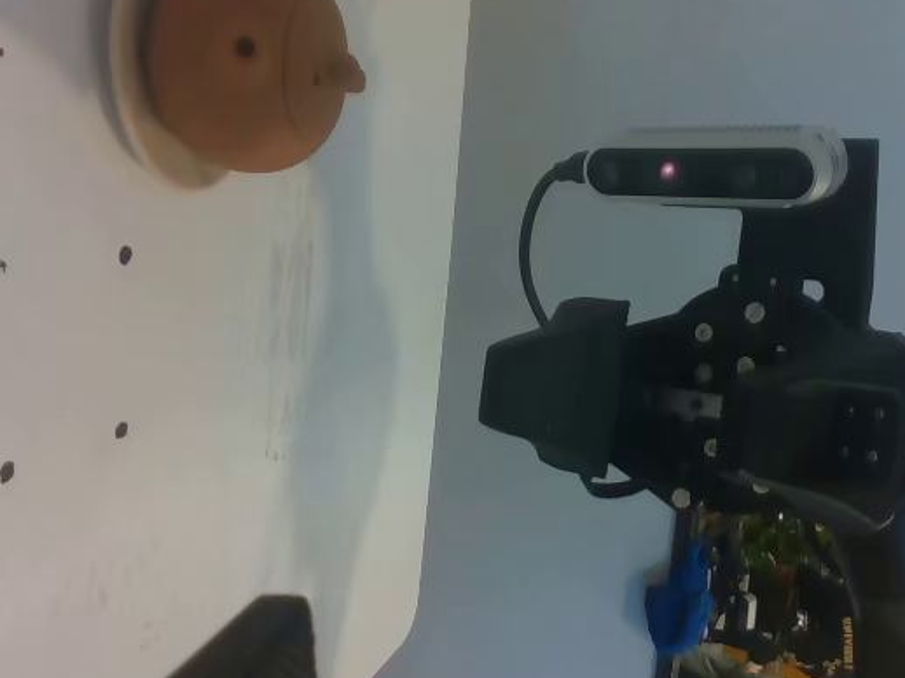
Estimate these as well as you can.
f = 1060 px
Could you estimate how far the brown teapot at (254, 69) is from the fingertips of the gripper (m)?
0.318 meters
